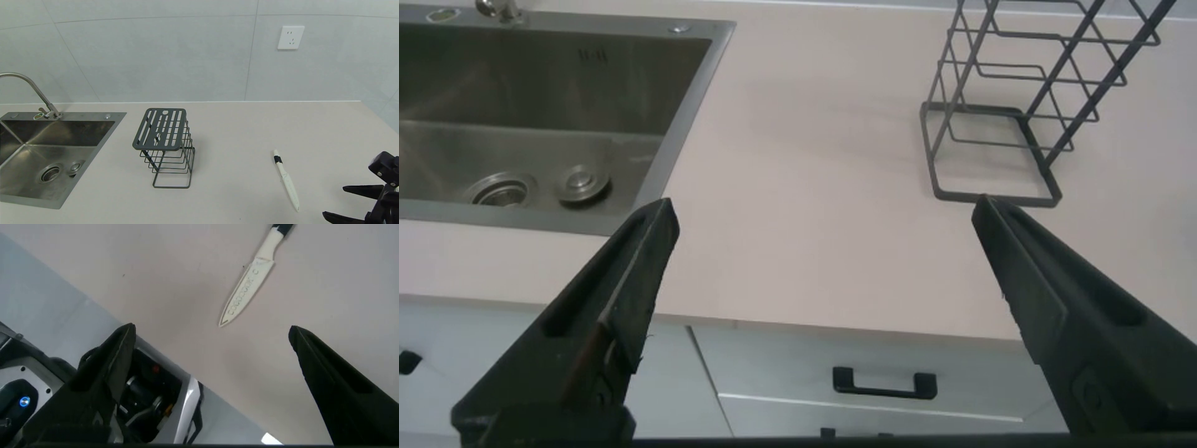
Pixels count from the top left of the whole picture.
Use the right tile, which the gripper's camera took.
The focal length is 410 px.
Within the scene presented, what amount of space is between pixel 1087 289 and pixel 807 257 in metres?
0.265

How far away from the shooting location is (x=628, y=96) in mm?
624

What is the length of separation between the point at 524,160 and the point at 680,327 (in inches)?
19.95

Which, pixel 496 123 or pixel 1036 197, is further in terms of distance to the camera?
pixel 496 123

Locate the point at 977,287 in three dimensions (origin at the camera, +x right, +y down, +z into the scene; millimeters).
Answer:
(148, 47, 331)

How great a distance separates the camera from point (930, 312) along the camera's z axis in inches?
12.48

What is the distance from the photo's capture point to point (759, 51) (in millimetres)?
559

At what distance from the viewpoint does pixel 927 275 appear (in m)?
0.337

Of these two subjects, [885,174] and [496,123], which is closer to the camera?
[885,174]

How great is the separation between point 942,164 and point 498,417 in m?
0.416

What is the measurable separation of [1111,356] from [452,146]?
86.9 centimetres

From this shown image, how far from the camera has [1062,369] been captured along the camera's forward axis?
89 mm

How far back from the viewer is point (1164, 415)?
65 mm

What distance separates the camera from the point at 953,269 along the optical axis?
0.341 metres

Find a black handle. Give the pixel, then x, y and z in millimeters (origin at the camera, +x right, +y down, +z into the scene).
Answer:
(882, 393), at (86, 161, 405)

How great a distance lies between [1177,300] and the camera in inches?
12.71

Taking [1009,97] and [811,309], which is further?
[1009,97]

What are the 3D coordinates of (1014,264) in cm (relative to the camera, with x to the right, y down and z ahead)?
(5.8, 0.9, 10.8)
